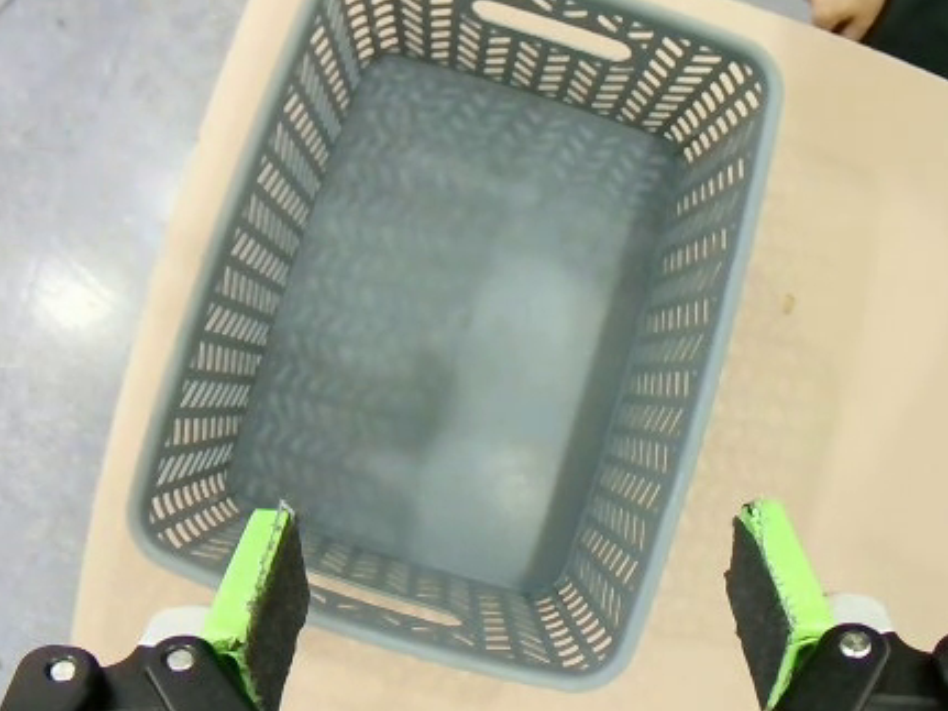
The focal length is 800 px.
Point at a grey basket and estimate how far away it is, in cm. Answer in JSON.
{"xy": [465, 304], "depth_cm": 45.2}
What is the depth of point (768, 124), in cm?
35.0
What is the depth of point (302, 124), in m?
0.386
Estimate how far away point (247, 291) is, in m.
0.384
